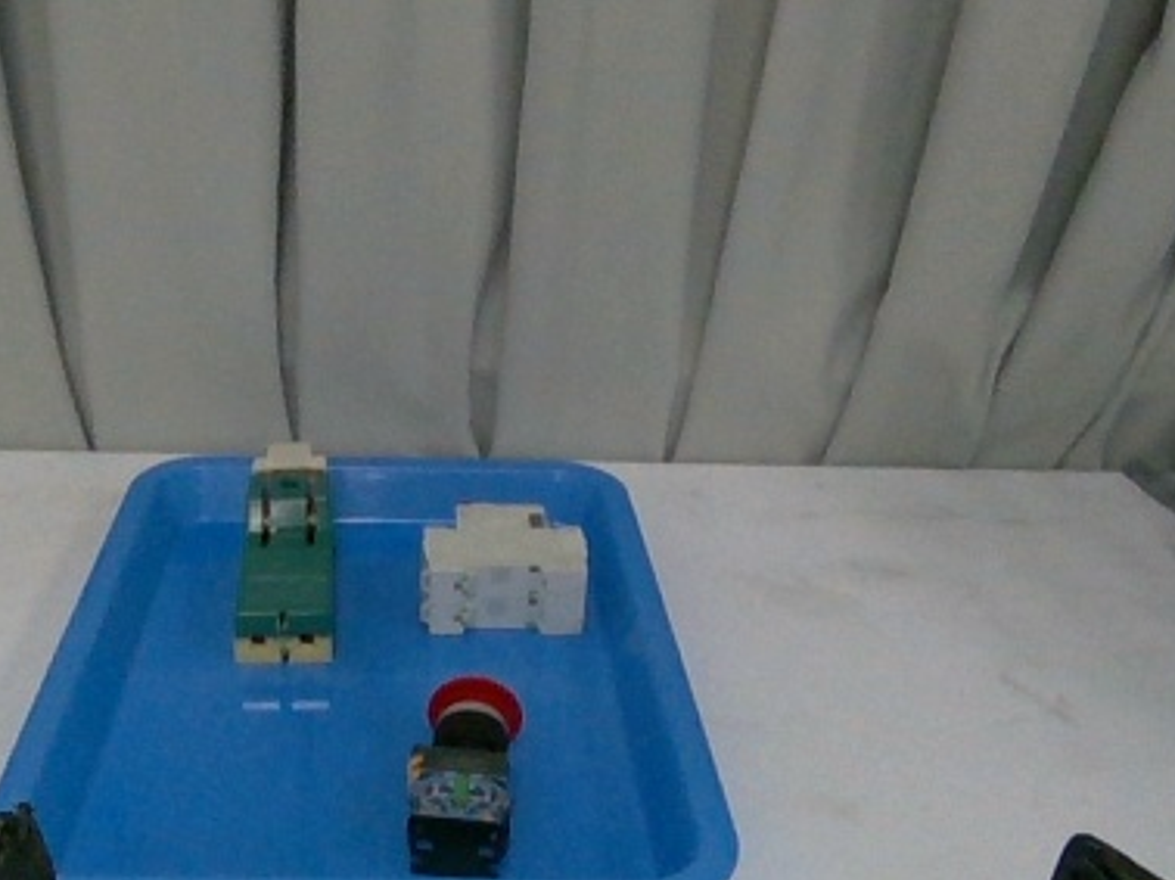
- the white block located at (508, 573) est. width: 7.4 centimeters
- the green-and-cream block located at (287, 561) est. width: 4.2 centimeters
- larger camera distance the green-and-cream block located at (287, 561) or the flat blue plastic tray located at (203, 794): the green-and-cream block
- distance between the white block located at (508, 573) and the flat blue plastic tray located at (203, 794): 17.5 centimeters
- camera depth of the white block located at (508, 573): 57.4 centimeters
